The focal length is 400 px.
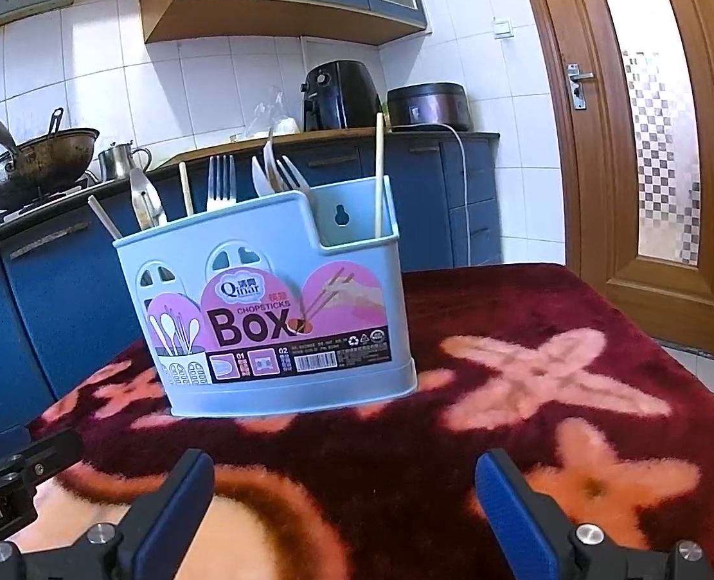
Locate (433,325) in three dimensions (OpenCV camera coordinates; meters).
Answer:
(0.069, 0.032, 0.352)

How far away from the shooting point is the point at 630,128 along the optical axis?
3.519 ft

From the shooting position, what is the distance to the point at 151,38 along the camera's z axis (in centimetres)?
97.2

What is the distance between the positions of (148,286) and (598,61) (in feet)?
5.096

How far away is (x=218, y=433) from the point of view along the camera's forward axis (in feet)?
0.752

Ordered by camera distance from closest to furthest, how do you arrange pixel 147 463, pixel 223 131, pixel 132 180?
pixel 147 463
pixel 132 180
pixel 223 131

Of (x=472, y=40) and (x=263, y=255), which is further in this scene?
(x=472, y=40)

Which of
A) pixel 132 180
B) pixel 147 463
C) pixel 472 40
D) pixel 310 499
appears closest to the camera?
pixel 310 499

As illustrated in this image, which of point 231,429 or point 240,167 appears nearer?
point 231,429

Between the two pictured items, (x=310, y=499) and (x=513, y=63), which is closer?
(x=310, y=499)

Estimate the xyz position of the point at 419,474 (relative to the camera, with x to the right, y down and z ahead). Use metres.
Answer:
(0.030, 0.086, 0.171)

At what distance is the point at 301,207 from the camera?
21.8 cm

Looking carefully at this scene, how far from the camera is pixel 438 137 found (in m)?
1.217

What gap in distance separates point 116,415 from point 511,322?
35.3cm

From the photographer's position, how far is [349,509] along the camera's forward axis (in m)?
0.155

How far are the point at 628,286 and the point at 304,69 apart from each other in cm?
152.2

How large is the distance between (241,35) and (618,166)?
1.442 metres

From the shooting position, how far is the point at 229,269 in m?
0.228

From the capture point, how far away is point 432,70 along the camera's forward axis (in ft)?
5.104

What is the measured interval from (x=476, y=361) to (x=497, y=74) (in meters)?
1.520

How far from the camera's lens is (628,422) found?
0.558ft

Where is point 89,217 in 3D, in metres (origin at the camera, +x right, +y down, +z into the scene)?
(-0.465, -0.146, 0.571)

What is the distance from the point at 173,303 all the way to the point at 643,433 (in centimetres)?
29.2
